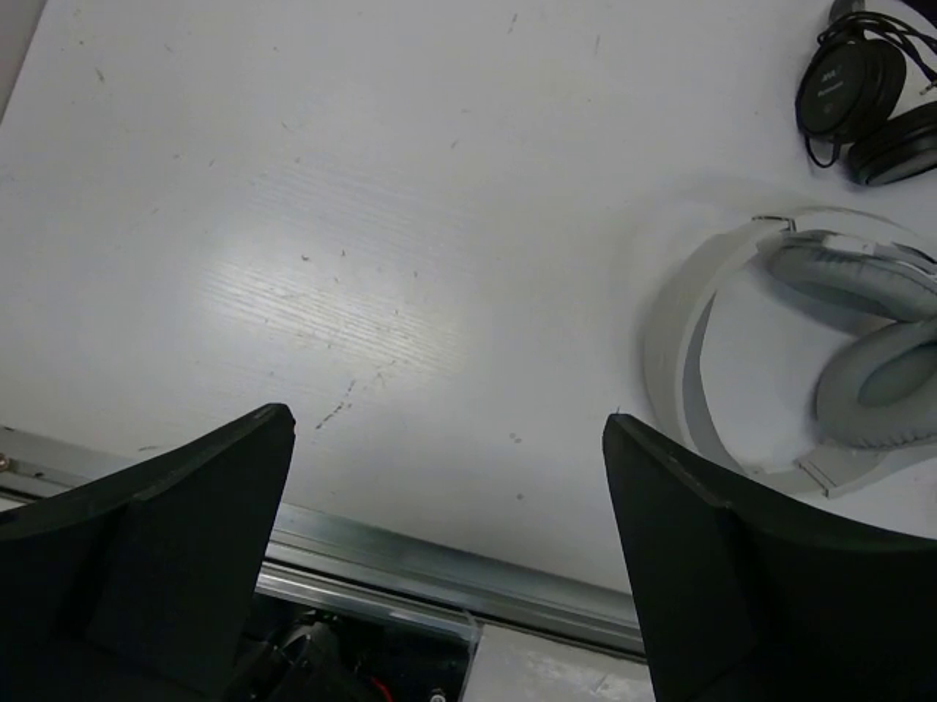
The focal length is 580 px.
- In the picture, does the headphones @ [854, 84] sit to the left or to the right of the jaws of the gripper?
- Right
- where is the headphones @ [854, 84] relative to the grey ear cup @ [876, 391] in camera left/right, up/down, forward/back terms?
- Left 0.012 meters, up 0.208 meters and forward 0.004 meters
